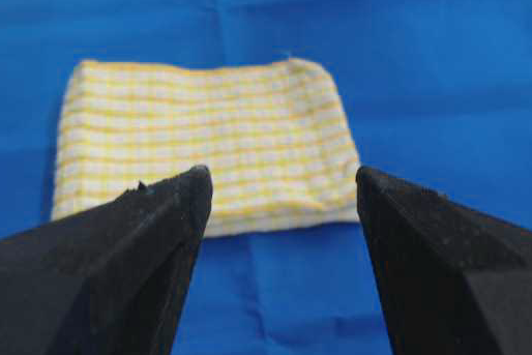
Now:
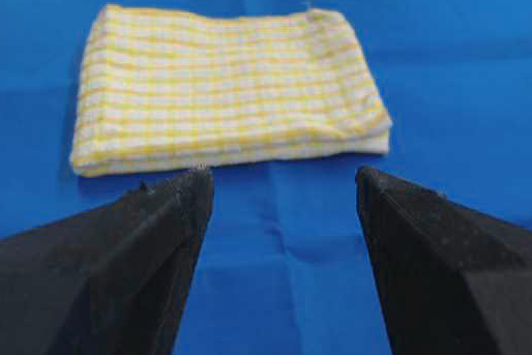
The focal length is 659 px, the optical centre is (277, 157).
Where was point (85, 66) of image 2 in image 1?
[62, 130]
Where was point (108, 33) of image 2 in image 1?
[85, 93]
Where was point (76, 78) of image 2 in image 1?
[53, 141]
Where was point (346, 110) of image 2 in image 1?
[327, 178]
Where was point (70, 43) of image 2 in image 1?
[47, 98]
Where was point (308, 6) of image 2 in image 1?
[289, 56]
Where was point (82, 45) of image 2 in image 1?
[59, 103]
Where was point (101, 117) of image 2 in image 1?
[80, 190]
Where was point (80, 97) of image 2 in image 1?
[58, 166]
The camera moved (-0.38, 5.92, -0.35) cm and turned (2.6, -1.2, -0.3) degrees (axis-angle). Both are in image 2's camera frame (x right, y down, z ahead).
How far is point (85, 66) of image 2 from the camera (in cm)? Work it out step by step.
In image 1: (62, 130)
Lens distortion: small
Corrected for the turn = (62, 130) rotated by (-2.6, 1.2, 0.3) degrees = (77, 159)
Disparity in y = 159 − 66 = 93 px
Pixels from centre = 159 − 157 = 2 px
Depth = (focal length × move down − pixels from centre × move ahead) / disparity = (659 × 5.92 − 2 × (-0.35)) / 93 = (3901.28 − (-0.7)) / 93 = 3901.98 / 93 = 42.0 cm
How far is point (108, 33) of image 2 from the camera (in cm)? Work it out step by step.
In image 1: (85, 93)
Lens distortion: small
Corrected for the turn = (85, 93) rotated by (-2.6, 1.2, 0.3) degrees = (101, 122)
Disparity in y = 122 − 33 = 89 px
Pixels from centre = 122 − 157 = -35 px
Depth = (focal length × move down − pixels from centre × move ahead) / disparity = (659 × 5.92 − (-35) × (-0.35)) / 89 = (3901.28 − 12.25) / 89 = 3889.03 / 89 = 43.7 cm
